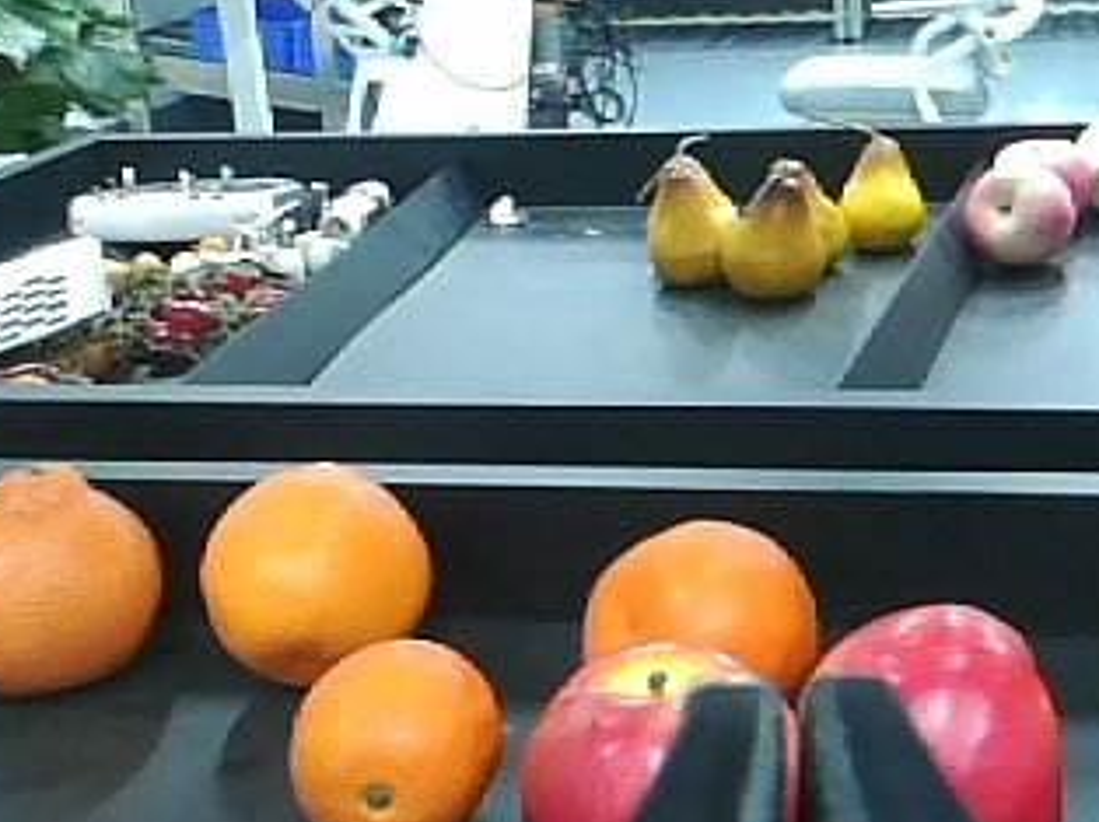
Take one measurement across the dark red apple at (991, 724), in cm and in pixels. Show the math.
True size ≈ 8.2 cm
Opposite edges: (876, 619), (1062, 789)
Size in the image = √((1062 - 876)² + (789 - 619)²) = 252 px
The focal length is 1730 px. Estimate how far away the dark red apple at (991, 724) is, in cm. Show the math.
Distance from the camera = focal length · true size / size in the image = 1730 · 8.2 / 252 = 56.3 cm
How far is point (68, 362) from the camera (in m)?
1.135
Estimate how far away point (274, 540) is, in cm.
71.8
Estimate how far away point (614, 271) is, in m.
1.364
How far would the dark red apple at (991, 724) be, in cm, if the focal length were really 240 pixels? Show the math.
Distance from the camera = focal length · true size / size in the image = 240 · 8.2 / 252 = 7.8 cm
